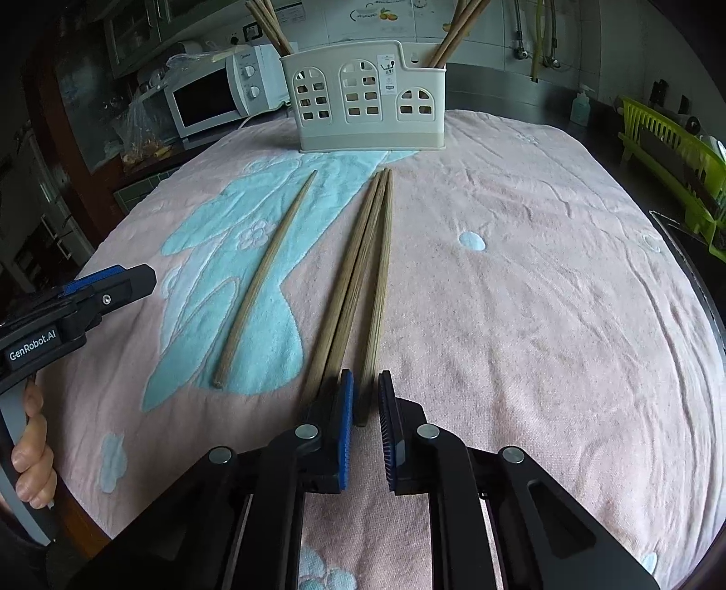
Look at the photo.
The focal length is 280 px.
In the actual world, the point at (421, 367) is how far from the white microwave located at (213, 95) (inches)? Round it. Don't use digits.
Answer:
Forty inches.
Compute the depth of the white microwave located at (213, 95) in camera coordinates. In inches, please. Round it. Don't use digits.
Answer:
Twenty-five inches.
Determine the distance from the point at (396, 347) to the cream utensil holder located at (370, 102). In inches, please. Round it. Don't use digits.
Answer:
Eleven inches.
For this image, determine the depth of the cream utensil holder located at (370, 102). In inches, please. Round it. Don't use digits.
Answer:
Ten inches.
